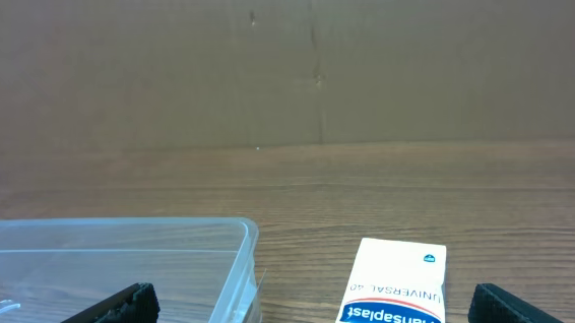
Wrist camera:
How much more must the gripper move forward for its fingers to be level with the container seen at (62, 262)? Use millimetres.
184 mm
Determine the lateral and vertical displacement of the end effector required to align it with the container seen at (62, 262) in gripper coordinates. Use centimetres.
24.3 cm to the left and 13.4 cm down
